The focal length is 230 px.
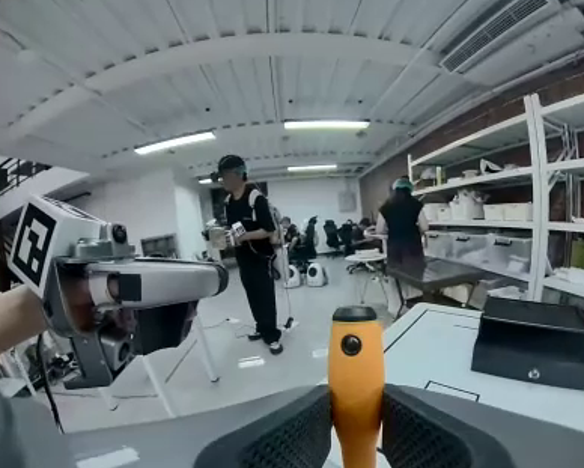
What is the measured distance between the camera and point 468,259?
6.027ft

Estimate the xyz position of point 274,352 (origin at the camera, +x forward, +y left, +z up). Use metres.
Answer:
(1.945, 0.199, -1.073)

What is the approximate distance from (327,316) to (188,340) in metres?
1.657

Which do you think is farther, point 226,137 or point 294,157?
point 294,157

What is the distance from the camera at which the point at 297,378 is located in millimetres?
1549

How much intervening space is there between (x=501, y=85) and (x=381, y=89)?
63.15 inches

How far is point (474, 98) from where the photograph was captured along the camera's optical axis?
211.2 cm

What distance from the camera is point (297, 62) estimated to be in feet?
7.927

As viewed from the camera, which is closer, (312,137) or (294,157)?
(312,137)

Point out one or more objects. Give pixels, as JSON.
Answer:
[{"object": "screwdriver", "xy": [357, 393]}]

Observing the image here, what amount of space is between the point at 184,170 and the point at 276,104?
368.2 cm

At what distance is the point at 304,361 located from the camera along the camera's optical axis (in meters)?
1.754

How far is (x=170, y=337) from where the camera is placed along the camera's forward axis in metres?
0.207

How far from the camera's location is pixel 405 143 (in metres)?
4.159

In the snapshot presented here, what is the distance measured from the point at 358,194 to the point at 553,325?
6.136 m

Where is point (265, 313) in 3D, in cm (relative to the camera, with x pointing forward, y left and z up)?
(201.8, 25.8, -71.1)

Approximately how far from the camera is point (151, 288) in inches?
6.10

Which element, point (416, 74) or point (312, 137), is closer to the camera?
point (416, 74)
